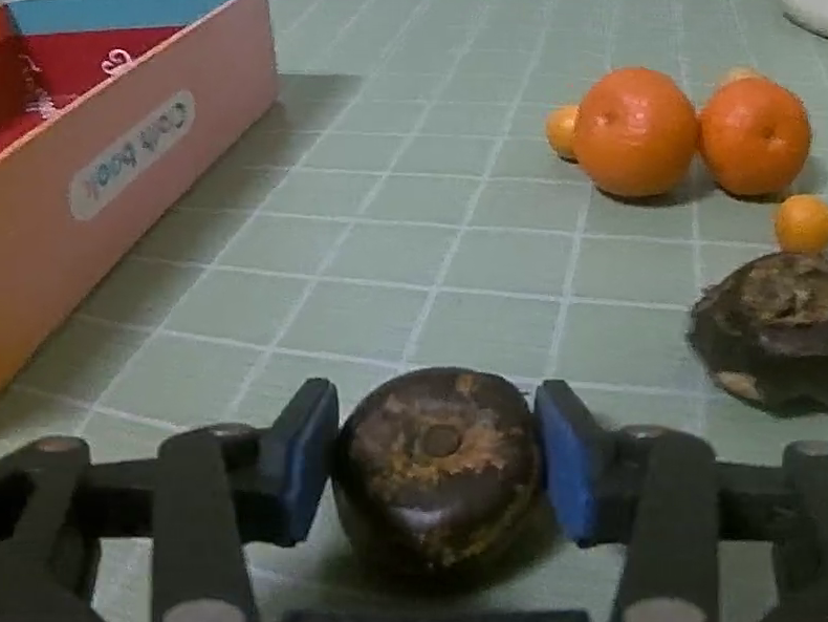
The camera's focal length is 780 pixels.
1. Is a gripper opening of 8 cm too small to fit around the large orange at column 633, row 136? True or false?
false
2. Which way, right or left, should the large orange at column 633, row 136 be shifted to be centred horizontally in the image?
left
